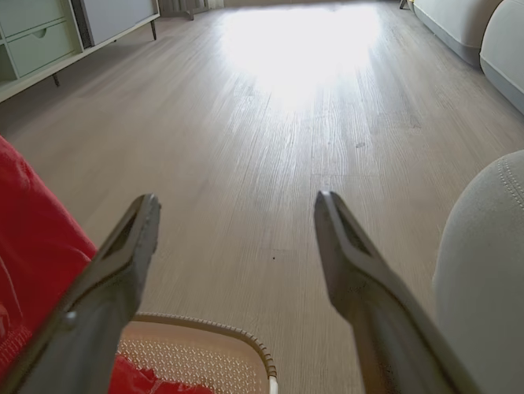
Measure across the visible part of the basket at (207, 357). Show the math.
True span ≈ 8.7 cm
Edges: (195, 384), (224, 325)
Apparent span = √((224 − 195)² + (384 − 325)²) = 66 px
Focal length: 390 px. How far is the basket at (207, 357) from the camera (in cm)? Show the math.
Depth = focal length × true span ÷ apparent span = 390 × 8.7 ÷ 66 = 51.4 cm
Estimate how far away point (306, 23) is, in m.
2.73
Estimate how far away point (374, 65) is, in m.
1.82
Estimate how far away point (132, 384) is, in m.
0.51
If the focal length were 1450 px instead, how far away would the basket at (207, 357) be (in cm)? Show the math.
Depth = focal length × true span ÷ apparent span = 1450 × 8.7 ÷ 66 = 191.1 cm
